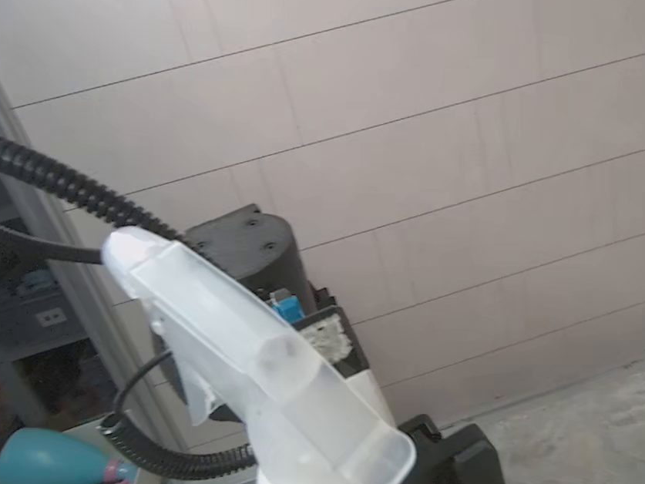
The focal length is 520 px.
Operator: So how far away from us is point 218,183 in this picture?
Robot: 27.6 inches.
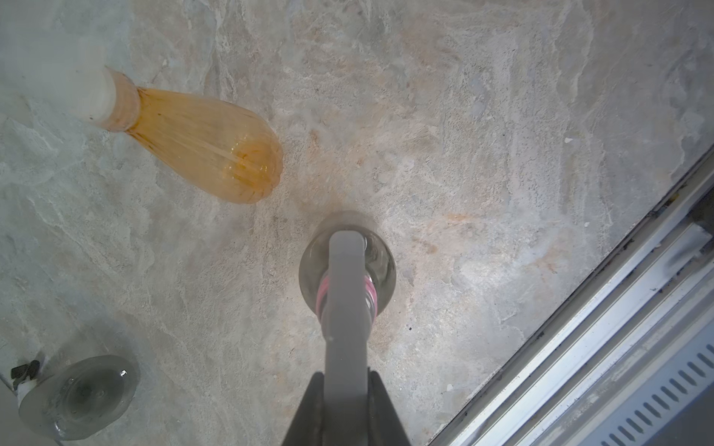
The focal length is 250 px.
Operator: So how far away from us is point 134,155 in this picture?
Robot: 12.3 inches.
